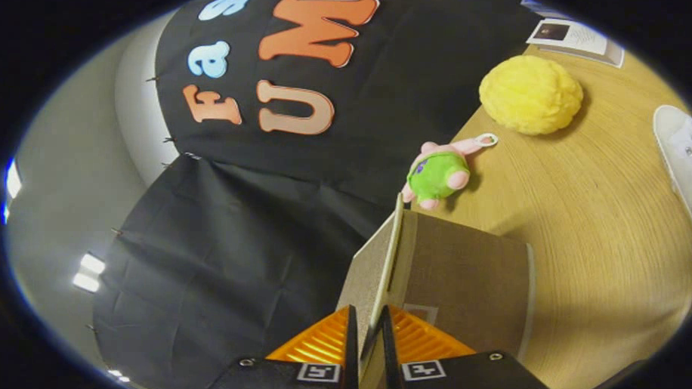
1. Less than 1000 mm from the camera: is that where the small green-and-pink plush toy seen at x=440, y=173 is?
Yes.
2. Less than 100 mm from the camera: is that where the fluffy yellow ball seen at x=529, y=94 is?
No.
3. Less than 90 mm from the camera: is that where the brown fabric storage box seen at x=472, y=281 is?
No.
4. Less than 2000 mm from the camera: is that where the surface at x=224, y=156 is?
Yes.
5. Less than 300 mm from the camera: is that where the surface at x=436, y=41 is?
No.
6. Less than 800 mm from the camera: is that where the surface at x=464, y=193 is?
Yes.
